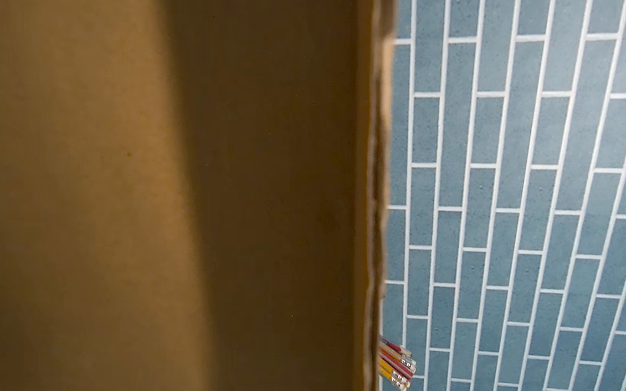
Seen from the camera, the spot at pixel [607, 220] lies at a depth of 19 inches.
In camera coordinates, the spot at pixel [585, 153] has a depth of 18 inches.
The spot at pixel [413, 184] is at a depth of 21 inches.
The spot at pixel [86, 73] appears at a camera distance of 4 inches.
